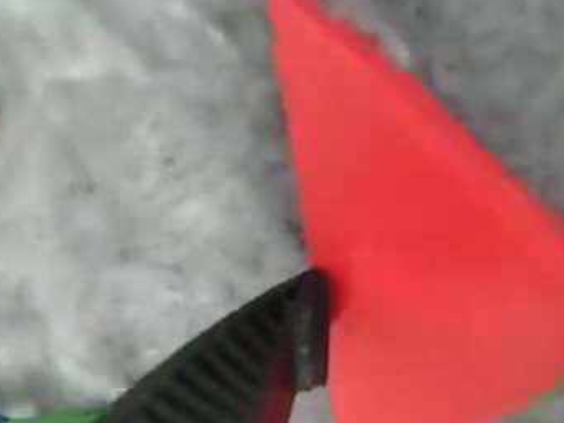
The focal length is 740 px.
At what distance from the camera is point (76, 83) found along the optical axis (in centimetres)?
11.7

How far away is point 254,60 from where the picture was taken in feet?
0.36

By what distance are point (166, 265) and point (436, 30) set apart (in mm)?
60

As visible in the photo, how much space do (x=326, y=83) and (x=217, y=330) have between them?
0.125 feet

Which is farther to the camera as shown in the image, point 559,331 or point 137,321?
point 137,321

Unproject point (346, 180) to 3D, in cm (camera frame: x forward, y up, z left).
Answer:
(11.0, 0.5, -0.9)

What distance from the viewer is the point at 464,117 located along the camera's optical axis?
0.358 ft

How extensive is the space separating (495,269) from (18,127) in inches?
3.06

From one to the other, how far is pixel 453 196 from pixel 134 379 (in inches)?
2.79

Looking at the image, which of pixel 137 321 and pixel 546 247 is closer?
pixel 546 247

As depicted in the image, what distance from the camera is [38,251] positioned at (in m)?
0.13

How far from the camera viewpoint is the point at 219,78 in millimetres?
113

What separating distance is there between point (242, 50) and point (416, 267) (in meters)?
0.04

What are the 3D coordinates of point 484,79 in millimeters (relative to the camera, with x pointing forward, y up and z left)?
(106, 19, -29)

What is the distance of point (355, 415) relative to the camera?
0.438 ft

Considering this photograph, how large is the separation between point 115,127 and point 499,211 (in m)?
0.06

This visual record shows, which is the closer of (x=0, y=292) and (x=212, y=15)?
(x=212, y=15)

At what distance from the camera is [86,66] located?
0.379ft

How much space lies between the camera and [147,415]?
0.09 metres

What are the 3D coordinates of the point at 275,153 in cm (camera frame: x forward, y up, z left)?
(11.7, 0.9, 0.1)

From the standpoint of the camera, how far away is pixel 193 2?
0.11m
